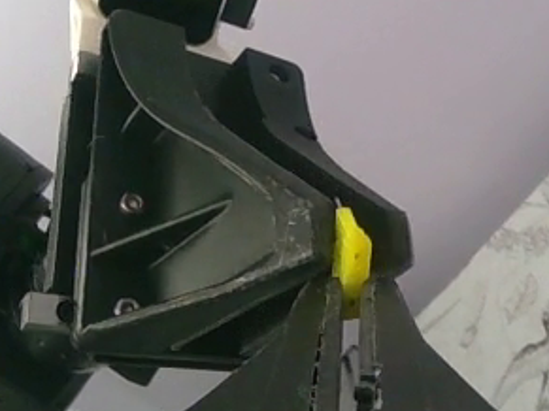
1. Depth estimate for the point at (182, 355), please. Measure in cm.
18.8 centimeters
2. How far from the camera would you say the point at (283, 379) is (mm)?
91 millimeters
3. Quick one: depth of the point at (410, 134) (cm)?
73.1 centimeters
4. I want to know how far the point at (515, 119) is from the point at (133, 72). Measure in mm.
597 millimeters
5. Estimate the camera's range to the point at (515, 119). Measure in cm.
72.5 centimeters
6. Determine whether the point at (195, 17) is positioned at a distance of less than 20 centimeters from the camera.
no
